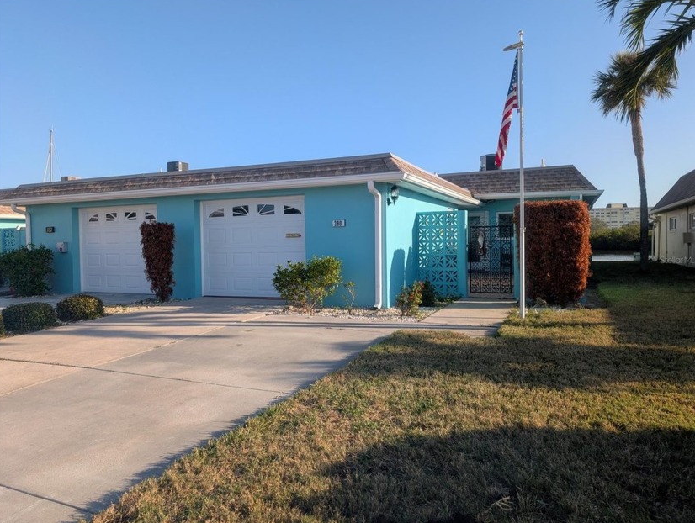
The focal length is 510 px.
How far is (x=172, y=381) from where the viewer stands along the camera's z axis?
5594 millimetres

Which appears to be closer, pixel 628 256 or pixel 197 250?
pixel 197 250

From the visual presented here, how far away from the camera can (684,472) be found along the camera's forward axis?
3.36 meters

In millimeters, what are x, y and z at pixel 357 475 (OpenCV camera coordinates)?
(65, 1425, 3382)

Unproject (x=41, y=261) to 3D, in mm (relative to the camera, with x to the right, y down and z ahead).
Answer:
(-8070, -12, 13405)

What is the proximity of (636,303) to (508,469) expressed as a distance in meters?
9.11

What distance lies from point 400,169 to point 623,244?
2949 centimetres

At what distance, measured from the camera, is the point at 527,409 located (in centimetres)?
446

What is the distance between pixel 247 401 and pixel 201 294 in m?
7.88

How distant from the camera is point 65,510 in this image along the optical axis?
3.09 m

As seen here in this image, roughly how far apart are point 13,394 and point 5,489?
87.1 inches

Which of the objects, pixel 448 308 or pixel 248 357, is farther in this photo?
pixel 448 308

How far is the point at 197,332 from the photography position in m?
8.16

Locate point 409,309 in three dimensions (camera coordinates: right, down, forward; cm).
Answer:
(118, 92, 971)

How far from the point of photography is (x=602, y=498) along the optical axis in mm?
3065

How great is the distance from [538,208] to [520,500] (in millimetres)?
8389

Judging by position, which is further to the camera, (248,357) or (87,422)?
(248,357)

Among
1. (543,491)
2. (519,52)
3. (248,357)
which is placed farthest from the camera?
(519,52)

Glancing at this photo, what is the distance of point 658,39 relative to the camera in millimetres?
8330

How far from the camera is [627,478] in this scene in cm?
328

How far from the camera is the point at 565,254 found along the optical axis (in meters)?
10.4

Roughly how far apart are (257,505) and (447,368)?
3.22m

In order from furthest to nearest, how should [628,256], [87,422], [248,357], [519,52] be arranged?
[628,256], [519,52], [248,357], [87,422]
